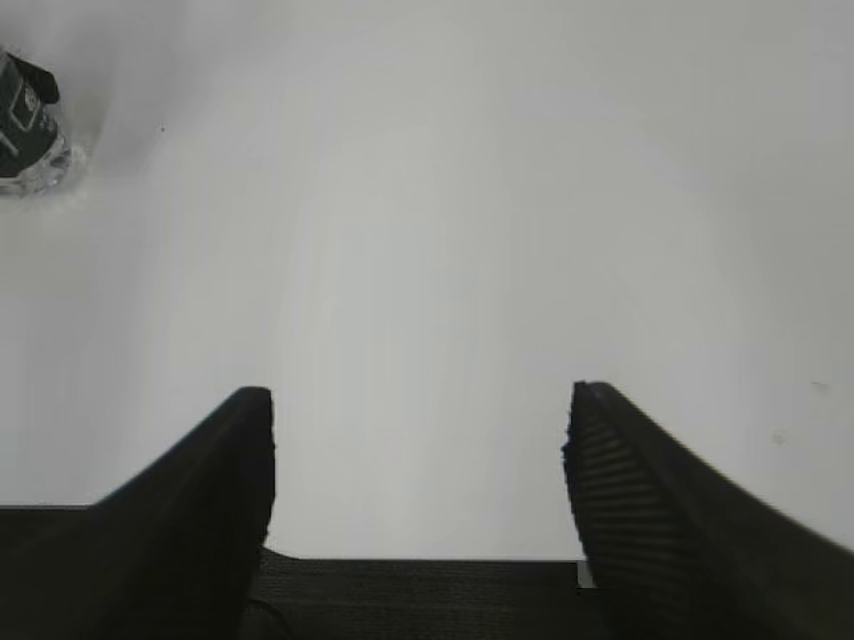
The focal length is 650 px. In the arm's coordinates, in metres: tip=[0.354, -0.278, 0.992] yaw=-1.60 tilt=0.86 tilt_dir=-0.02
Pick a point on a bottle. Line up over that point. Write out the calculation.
Bottle: at (34, 143)
Spot straight below the gripper: (424, 536)
Offset right in the image ≈ -0.224 m
Offset up in the image ≈ 0.218 m
Image right, in the arm's axes = (cos(yaw), sin(yaw)) = (cos(-1.60), sin(-1.60)) = (-0.029, -1.000)
Image up, in the arm's axes = (-sin(yaw), cos(yaw)) = (1.000, -0.029)
Move = offset right × image right + offset up × image up = -0.224 × (-0.029, -1.000) + 0.218 × (1.000, -0.029) = (0.224, 0.218) m
New position = tip + move = (0.354, -0.278) + (0.224, 0.218) = (0.578, -0.060) m
Length of the move = √(0.224² + 0.218²) = 0.313 m
Lined up to begin with (within 0.02 m)? 0.313 ≥ 0.02, so no
